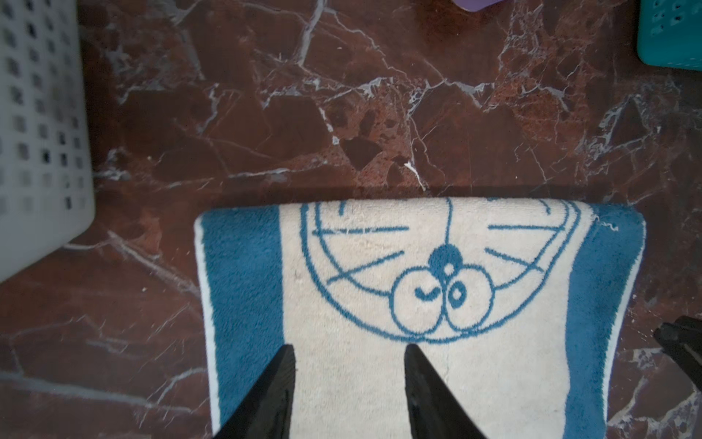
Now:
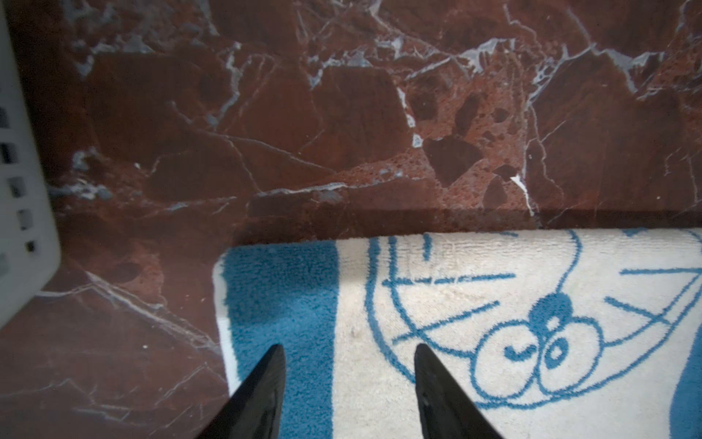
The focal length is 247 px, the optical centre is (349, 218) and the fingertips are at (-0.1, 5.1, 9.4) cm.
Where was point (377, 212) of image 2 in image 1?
[312, 188]
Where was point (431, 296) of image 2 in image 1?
[350, 244]
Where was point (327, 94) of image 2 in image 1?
[273, 112]
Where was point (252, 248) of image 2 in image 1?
[221, 210]
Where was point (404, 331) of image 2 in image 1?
[334, 274]
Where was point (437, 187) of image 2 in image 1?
[352, 171]
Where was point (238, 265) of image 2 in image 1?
[213, 218]
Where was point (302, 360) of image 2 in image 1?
[259, 296]
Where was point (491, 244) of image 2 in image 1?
[387, 204]
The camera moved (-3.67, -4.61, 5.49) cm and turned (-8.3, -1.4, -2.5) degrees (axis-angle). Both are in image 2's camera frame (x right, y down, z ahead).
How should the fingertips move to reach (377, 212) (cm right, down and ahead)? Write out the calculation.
Same point in image 1: (312, 188)
Lens distortion: small
Without the rotation = (312, 188) rotated by (8.3, 1.4, 2.5) degrees = (319, 149)
Disparity in y = 149 - 212 = -63 px
Pixels from centre = 149 - 218 = -69 px
Depth = (focal length × move down - pixels from centre × move ahead) / disparity = (247 × (-4.61) - (-69) × 5.49) / (-63) = (-1138.67 - (-378.81)) / (-63) = -759.86 / (-63) = 12.1 cm
Right of the camera = (x - centre x) × depth / focal length = (377 - 349) × 12.1 / 247 = 1.4 cm
Down from the camera = (y - centre y) × depth / focal length = (212 - 218) × 12.1 / 247 = -0.3 cm
Offset = (right, down, depth) - fingertips = (1.4, -0.3, 12.1) - (-0.1, 5.1, 9.4) = (1.5, -5.4, 2.7) cm
Between the fingers? no
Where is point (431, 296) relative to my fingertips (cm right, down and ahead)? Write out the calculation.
Same point in image 1: (350, 244)
Lens distortion: small
Without the rotation = (350, 244) rotated by (8.3, 1.4, 2.5) degrees = (356, 208)
Disparity in y = 208 - 296 = -88 px
Pixels from centre = 208 - 218 = -10 px
Depth = (focal length × move down - pixels from centre × move ahead) / disparity = (247 × (-4.61) - (-10) × 5.49) / (-88) = (-1138.67 - (-54.9)) / (-88) = -1083.77 / (-88) = 12.3 cm
Right of the camera ≈ 4.1 cm
Down from the camera ≈ 3.6 cm
Offset = (right, down, depth) - fingertips = (4.1, 3.6, 12.3) - (-0.1, 5.1, 9.4) = (4.2, -1.5, 2.9) cm
Between the fingers? no
